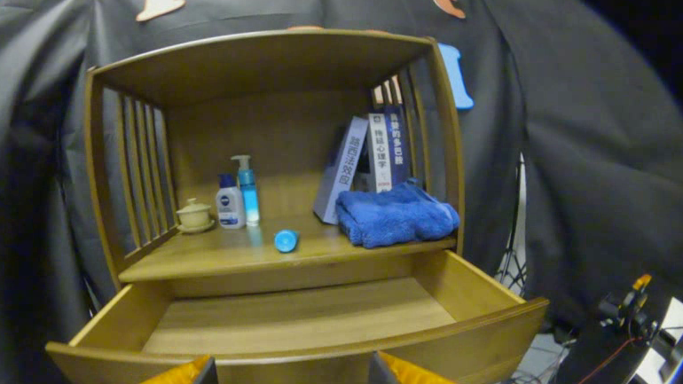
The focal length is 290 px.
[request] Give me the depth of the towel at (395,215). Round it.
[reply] ~41 cm
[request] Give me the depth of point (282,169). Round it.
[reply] ~72 cm
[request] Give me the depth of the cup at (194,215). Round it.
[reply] ~57 cm
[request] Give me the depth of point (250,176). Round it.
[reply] ~63 cm
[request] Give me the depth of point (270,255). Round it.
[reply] ~39 cm
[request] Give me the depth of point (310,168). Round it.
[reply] ~73 cm
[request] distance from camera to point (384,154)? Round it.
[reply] ~59 cm
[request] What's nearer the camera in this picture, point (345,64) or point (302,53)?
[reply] Point (302,53)
